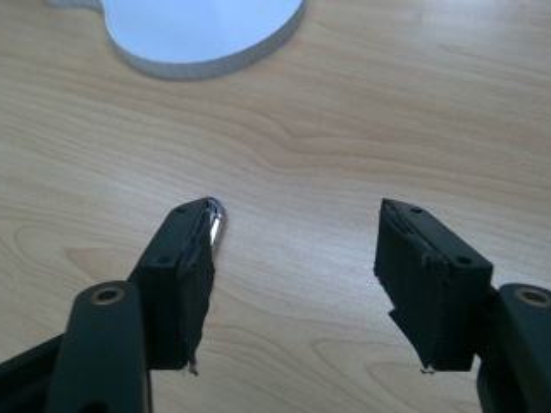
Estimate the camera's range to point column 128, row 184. 24.2 centimeters
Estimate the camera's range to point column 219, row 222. 22.3 centimeters
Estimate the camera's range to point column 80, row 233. 22.9 centimeters
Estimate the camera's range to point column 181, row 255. 7.5 centimeters
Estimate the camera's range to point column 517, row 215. 21.0 centimeters
